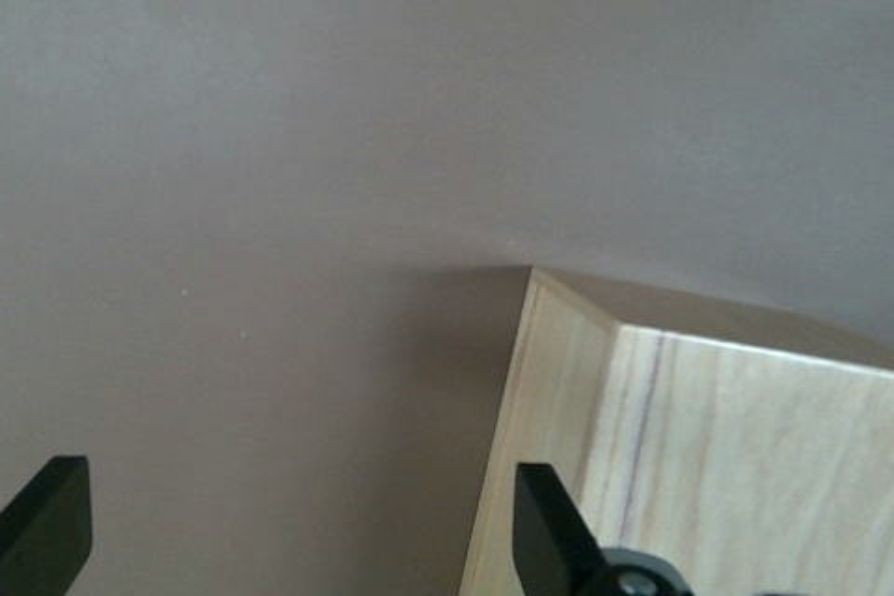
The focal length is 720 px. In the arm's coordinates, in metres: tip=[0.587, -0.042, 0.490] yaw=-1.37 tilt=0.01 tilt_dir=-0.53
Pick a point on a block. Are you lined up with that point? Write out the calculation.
Block: pixel (749, 446)
Spot straight below the gripper: (333, 257)
Gap right in the image: about 0.270 m
Gap up in the image: about -0.104 m
Image right, in the arm's axes = (cos(yaw), sin(yaw)) = (cos(-1.37), sin(-1.37)) = (0.199, -0.980)
Image up, in the arm's axes = (-sin(yaw), cos(yaw)) = (0.980, 0.199)
Move = gap right * image right + gap up * image up = 0.270 * (0.199, -0.980) + (-0.104) * (0.980, 0.199) = (-0.048, -0.285) m
Target = tip + move = (0.587, -0.042) + (-0.048, -0.285) = (0.539, -0.327) m
Length of the move = sqrt((-0.048)^2 + (-0.285)^2) = 0.289 m
Lined up (within 0.02 m)? 0.289 >= 0.02, so no
